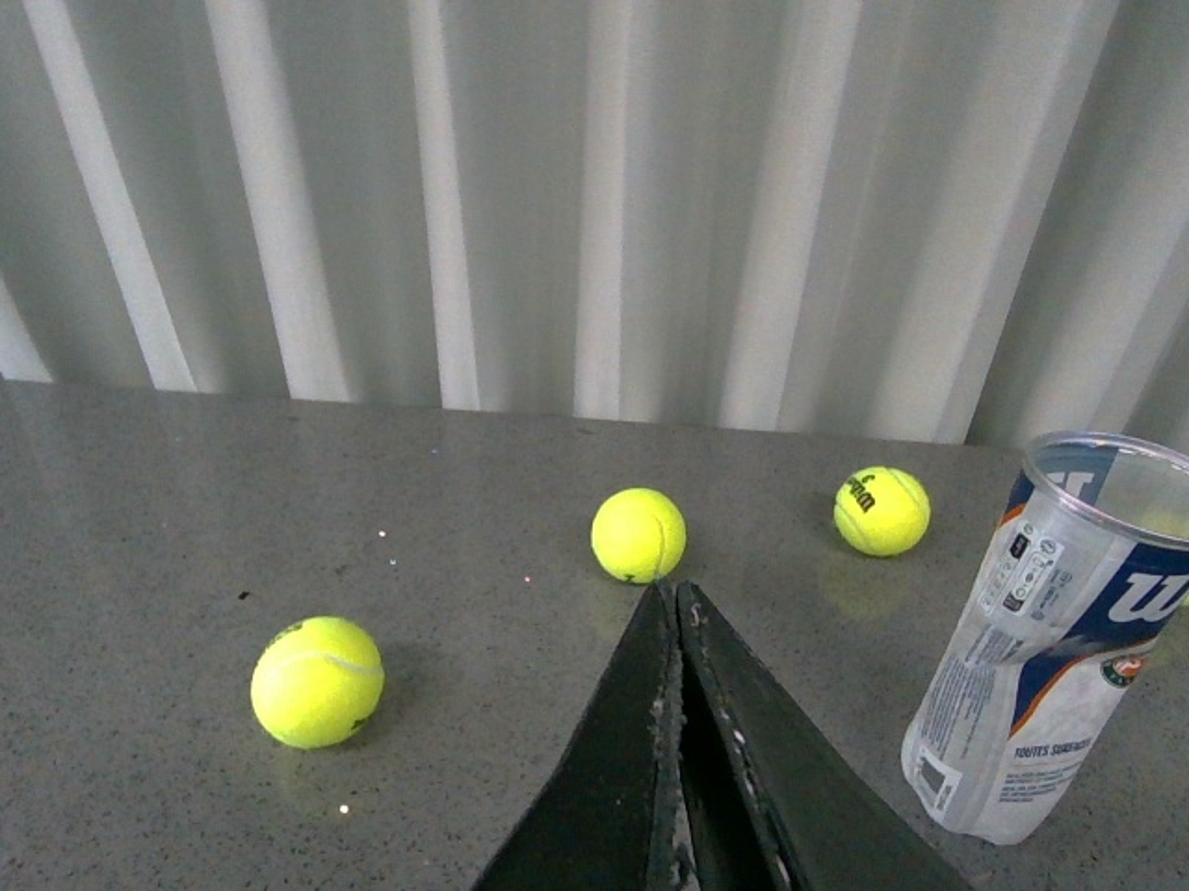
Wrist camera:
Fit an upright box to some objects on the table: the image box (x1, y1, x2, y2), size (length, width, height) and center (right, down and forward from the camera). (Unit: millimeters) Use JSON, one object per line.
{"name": "yellow tennis ball", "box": [251, 616, 385, 750], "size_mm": [59, 47, 65], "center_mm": [-143, 135, 390]}

